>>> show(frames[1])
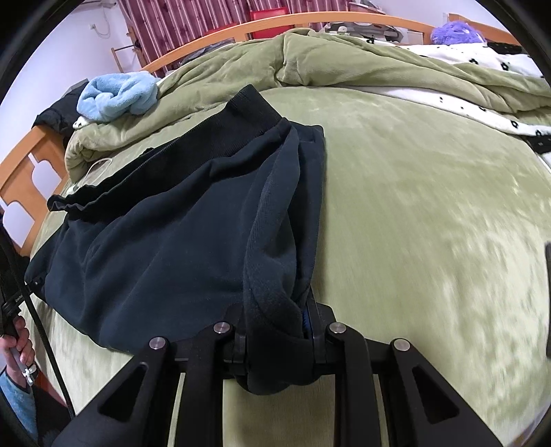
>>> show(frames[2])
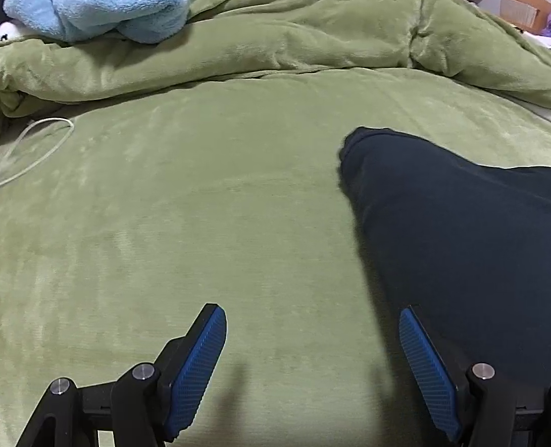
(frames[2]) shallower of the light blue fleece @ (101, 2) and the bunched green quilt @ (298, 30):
the light blue fleece
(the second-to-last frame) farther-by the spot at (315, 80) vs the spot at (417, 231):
25.4 cm
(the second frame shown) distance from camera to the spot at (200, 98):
40.0 cm
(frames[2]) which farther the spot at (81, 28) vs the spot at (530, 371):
the spot at (81, 28)
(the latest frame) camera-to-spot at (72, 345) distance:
17.2 cm
